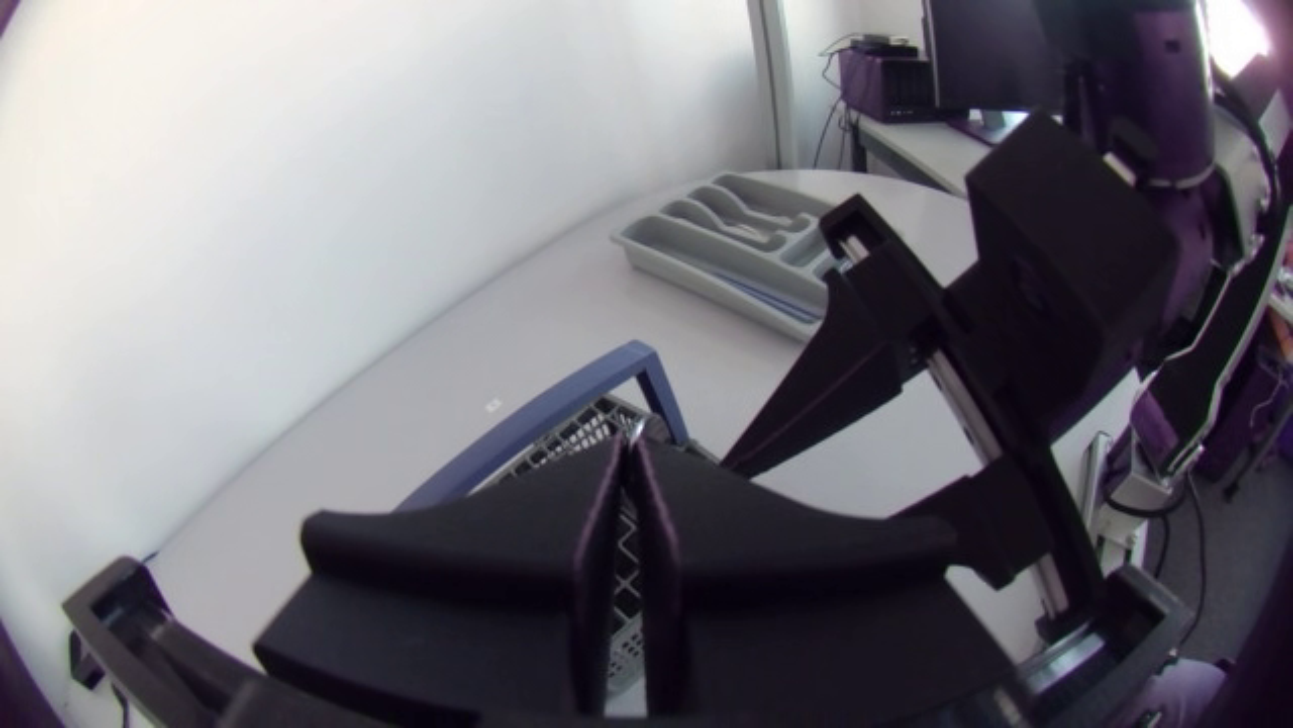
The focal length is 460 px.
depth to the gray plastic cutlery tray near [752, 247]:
66.3 centimetres
